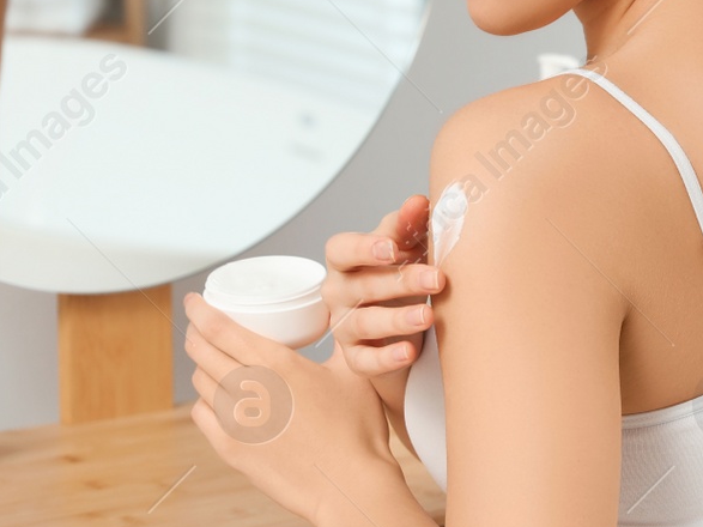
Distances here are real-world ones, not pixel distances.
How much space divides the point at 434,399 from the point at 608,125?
207mm

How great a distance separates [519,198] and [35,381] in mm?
949

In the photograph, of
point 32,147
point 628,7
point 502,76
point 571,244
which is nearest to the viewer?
point 571,244

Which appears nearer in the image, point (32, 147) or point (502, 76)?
point (32, 147)

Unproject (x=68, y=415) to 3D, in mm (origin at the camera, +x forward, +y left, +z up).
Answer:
(1551, 257, -138)

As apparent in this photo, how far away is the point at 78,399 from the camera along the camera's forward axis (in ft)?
5.09

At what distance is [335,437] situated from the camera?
948 mm

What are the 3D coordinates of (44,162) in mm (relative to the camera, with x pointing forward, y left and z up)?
(1498, 272, 91)

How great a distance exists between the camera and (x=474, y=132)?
0.84 m

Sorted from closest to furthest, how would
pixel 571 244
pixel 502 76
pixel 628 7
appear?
pixel 571 244
pixel 628 7
pixel 502 76

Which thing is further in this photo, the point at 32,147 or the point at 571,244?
the point at 32,147

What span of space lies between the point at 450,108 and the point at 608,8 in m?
0.83

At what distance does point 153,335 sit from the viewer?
1.56 m

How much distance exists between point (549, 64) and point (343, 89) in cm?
21

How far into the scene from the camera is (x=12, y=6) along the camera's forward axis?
4.84ft

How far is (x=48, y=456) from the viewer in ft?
4.81

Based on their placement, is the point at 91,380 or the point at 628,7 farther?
the point at 91,380

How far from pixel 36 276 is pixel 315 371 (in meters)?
0.60

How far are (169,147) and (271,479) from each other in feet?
2.15

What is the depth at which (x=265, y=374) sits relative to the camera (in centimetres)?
98

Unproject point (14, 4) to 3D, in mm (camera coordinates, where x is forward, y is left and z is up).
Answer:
(1477, 296, 229)

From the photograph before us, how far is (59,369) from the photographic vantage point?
1.58 metres

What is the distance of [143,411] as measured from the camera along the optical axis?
62.1 inches
